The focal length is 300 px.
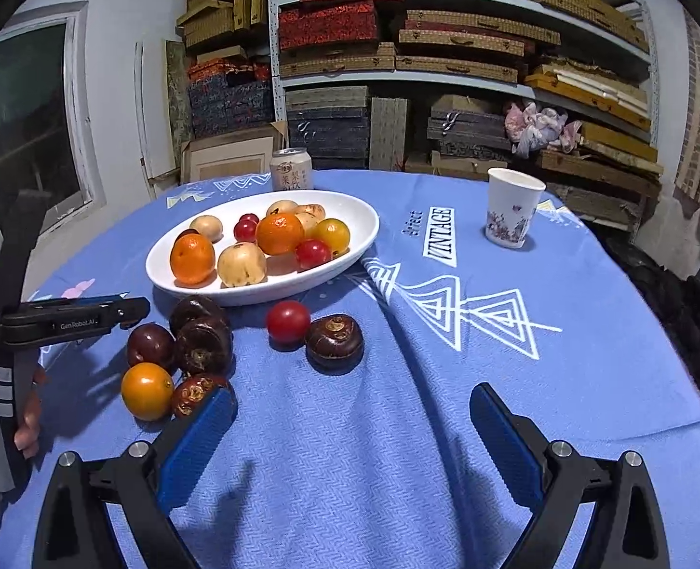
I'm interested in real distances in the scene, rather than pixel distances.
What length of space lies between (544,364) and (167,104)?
1.863m

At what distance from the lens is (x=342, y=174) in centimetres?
57.0

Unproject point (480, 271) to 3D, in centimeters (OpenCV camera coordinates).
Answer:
(13.0, -1.4, 27.7)

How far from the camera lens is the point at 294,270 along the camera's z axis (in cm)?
27.7

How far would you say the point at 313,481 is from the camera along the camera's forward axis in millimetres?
125

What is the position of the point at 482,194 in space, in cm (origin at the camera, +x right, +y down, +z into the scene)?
(23.8, -16.6, 48.3)

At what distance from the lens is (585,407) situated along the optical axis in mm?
139

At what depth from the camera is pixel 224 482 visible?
12.2 centimetres

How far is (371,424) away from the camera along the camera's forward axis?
15.3 centimetres

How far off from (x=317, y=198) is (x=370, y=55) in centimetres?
106.8

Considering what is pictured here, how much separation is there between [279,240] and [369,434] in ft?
0.579

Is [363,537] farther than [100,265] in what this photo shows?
No

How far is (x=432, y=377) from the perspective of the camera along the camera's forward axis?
0.160m

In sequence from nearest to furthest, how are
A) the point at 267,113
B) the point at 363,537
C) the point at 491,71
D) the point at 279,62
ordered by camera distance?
1. the point at 363,537
2. the point at 491,71
3. the point at 279,62
4. the point at 267,113

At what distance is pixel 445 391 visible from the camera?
0.150 metres

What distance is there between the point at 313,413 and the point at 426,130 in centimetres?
129.8

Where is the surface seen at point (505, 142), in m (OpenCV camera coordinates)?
(0.672, -0.632, 1.060)

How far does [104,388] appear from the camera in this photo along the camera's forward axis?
0.548 feet

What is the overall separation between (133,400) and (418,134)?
145.4 cm

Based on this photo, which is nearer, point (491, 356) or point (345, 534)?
point (345, 534)

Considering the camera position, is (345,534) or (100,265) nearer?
(345,534)

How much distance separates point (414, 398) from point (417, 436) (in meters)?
0.026

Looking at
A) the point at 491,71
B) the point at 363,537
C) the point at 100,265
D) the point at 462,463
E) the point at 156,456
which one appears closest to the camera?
the point at 156,456
